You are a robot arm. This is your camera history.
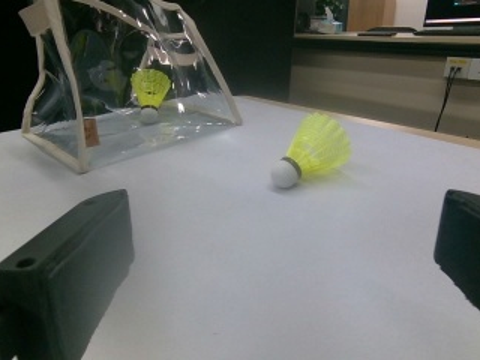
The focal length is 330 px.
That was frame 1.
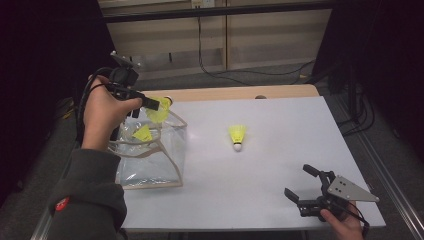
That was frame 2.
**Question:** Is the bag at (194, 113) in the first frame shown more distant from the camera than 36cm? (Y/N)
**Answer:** Y.

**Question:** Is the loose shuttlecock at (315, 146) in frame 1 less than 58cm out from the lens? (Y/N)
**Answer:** Y.

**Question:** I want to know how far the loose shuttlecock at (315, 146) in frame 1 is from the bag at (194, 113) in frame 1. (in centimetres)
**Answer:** Approximately 25.4cm.

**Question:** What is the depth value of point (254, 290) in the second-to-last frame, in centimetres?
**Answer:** Approximately 19.8cm.

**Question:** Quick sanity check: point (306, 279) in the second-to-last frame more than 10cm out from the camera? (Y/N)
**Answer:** Y.

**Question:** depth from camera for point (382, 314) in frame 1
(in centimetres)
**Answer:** Approximately 17.7cm.

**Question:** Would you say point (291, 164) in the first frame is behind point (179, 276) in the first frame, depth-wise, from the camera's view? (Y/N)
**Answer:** Y.

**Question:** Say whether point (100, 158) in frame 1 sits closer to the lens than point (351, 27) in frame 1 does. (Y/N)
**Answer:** Y.

